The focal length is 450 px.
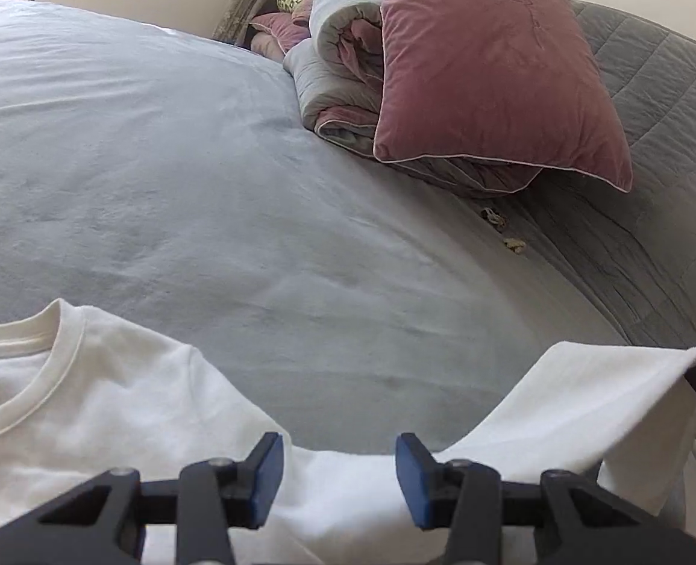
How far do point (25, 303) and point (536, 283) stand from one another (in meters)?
0.565

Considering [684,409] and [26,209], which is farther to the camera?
[26,209]

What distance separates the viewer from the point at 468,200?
0.713 m

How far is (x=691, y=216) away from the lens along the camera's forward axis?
0.600m

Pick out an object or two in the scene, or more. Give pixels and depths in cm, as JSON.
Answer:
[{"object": "bed", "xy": [131, 165], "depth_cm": 32.3}]

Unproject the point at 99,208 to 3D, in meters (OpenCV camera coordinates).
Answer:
(-0.164, -0.053, 0.265)

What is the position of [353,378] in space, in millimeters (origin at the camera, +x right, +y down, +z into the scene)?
(3, 57, 263)

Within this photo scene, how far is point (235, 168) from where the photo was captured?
399mm

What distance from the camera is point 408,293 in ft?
1.230

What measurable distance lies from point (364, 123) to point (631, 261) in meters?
0.507

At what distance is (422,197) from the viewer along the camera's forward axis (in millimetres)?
602

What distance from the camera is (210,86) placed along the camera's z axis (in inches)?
22.43

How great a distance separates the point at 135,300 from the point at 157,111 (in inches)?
11.60

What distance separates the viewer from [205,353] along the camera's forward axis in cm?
22.1

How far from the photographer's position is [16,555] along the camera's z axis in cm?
4.7

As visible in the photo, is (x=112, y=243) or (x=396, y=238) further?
(x=396, y=238)

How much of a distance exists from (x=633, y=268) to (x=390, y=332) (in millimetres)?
588

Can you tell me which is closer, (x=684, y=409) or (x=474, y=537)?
(x=474, y=537)
